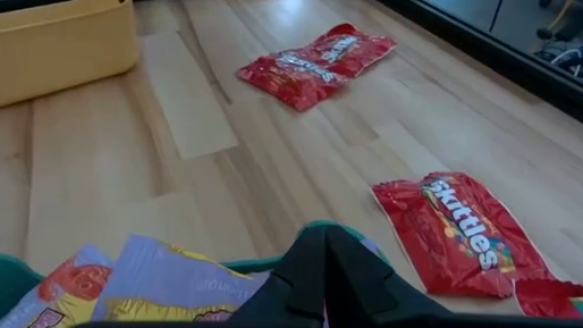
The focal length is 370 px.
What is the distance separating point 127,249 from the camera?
12.5 centimetres

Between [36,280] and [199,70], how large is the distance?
237mm

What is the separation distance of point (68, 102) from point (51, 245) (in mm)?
143

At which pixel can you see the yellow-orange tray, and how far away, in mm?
[31,40], 257 mm

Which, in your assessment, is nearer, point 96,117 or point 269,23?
point 96,117

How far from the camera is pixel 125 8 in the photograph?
0.942 ft

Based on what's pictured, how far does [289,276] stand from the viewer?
0.072m

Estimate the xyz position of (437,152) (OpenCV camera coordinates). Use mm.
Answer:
(101, -8, 259)

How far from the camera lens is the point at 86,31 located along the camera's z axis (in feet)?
0.906

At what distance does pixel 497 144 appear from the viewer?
26.8cm

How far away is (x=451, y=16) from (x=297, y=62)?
18.5cm

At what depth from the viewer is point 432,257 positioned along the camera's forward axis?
18.9 cm

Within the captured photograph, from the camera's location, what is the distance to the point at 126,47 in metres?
0.306

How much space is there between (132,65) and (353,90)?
0.632 feet

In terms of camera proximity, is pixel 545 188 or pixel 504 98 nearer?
pixel 545 188

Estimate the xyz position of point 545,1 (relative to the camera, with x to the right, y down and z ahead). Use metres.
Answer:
(1.847, -1.182, 2.787)

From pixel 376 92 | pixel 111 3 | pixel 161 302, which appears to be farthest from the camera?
pixel 111 3

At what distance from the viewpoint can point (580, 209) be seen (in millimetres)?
225
